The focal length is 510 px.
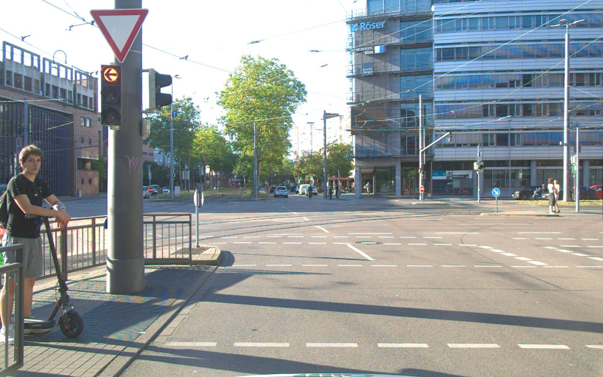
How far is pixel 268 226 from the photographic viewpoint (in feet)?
65.7

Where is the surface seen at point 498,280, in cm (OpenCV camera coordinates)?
(326, 153, 858)

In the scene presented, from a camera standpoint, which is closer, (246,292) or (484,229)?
(246,292)

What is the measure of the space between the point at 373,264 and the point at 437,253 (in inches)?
95.1

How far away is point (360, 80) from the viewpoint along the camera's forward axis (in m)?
64.6

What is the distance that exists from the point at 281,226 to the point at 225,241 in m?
5.54

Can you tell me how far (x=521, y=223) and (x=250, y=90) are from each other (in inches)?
1974

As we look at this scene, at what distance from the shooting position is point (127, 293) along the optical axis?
23.7 feet

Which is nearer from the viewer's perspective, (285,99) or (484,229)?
(484,229)

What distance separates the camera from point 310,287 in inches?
309

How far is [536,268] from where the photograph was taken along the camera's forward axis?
32.7 ft

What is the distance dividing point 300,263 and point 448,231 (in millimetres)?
8653

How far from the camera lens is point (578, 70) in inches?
2331

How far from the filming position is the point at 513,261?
427 inches

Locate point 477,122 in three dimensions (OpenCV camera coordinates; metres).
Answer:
(20.12, -7.06, 59.72)

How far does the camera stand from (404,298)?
7.21 m

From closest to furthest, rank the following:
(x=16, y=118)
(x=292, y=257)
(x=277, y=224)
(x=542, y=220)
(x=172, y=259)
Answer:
(x=172, y=259) → (x=292, y=257) → (x=277, y=224) → (x=542, y=220) → (x=16, y=118)

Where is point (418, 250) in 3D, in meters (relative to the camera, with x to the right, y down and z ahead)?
(2.75, 1.53, 12.49)

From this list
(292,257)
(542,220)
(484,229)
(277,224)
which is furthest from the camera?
(542,220)

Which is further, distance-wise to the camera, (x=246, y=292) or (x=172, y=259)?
(x=172, y=259)

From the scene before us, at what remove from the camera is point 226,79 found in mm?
75664

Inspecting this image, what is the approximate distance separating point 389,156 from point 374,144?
2.77 metres

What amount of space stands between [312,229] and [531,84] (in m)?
50.4
